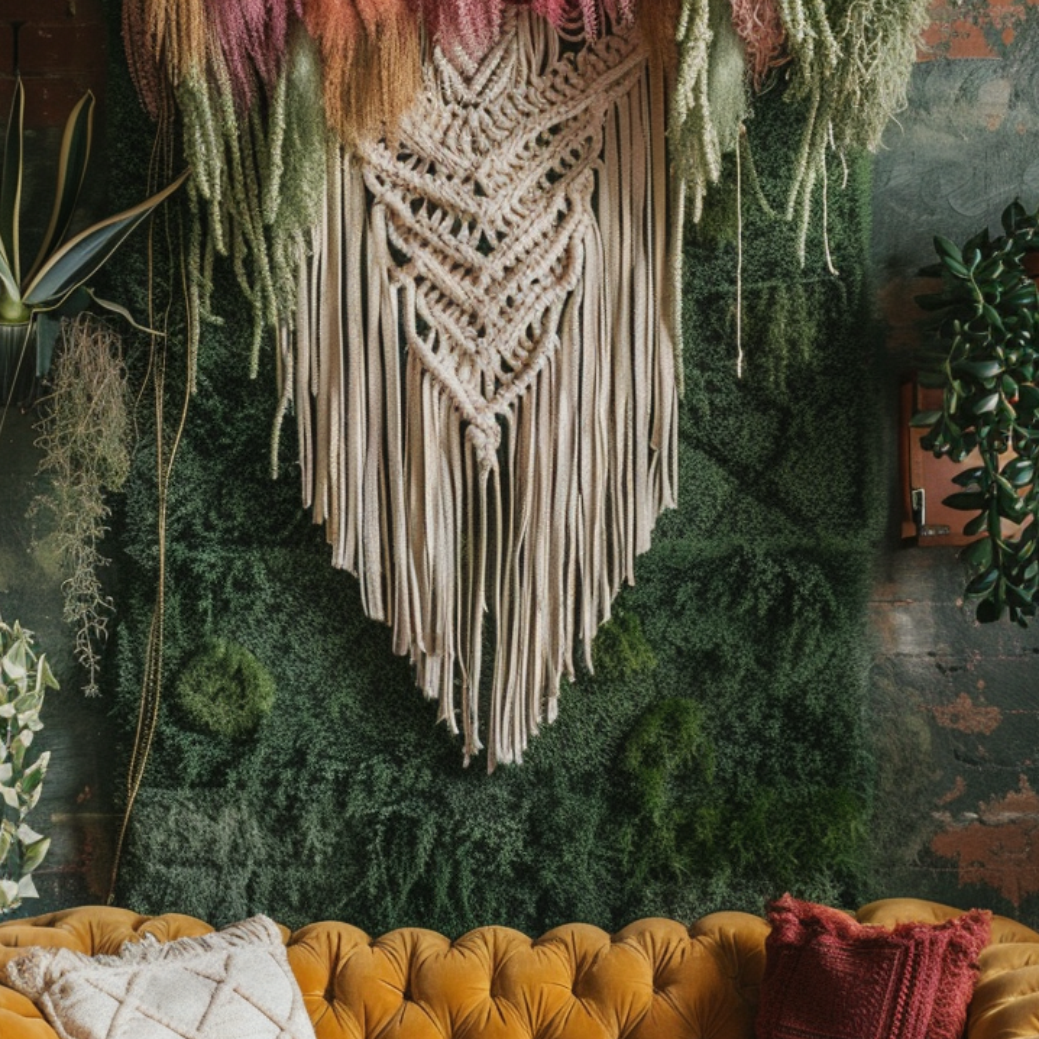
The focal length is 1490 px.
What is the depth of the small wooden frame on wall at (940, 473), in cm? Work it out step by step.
Edges: (936, 388), (936, 546)
Real size ≈ 29.7 cm
Apparent size = 546 - 388 = 158 px
Distance from the camera = focal length × real size / apparent size = 1490 × 29.7 / 158 = 280.1 cm
